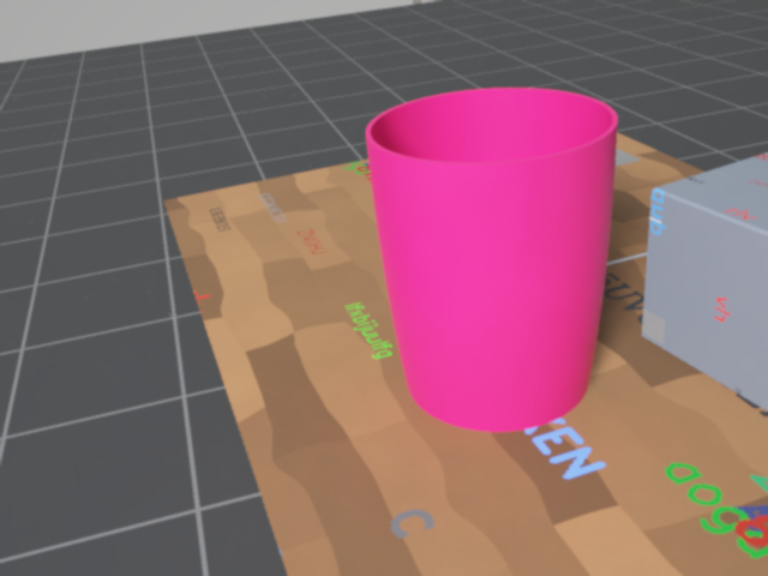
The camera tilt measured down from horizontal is 28 degrees.
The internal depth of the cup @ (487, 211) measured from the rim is 8.4 cm.
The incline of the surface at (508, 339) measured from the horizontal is 86 degrees.
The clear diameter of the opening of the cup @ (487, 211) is 6.8 cm.
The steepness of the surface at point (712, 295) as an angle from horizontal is 90 degrees.
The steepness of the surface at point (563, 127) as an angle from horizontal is 89 degrees.
